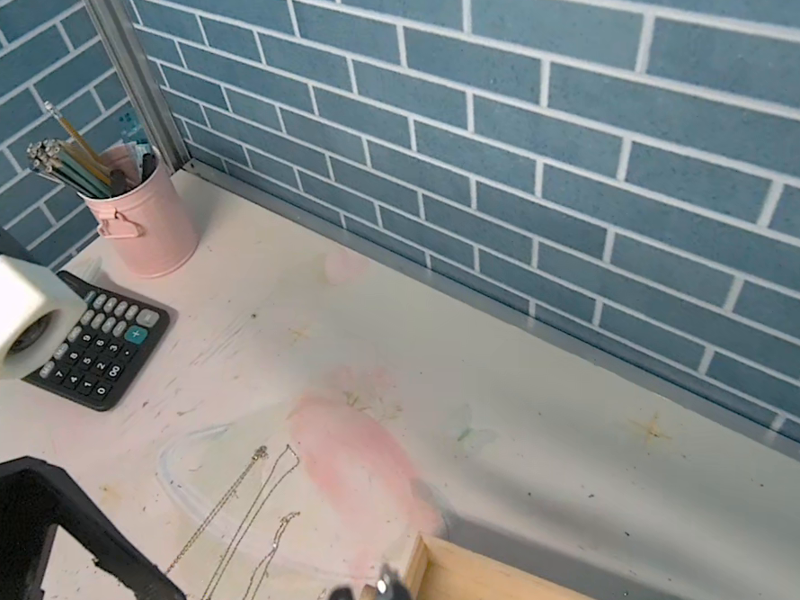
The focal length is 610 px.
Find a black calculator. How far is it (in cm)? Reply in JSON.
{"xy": [103, 352], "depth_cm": 62.6}
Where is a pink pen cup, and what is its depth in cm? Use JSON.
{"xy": [145, 220], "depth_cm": 65.4}
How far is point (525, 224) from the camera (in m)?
0.535
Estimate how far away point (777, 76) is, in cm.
33.4
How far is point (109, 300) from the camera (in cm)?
66.5
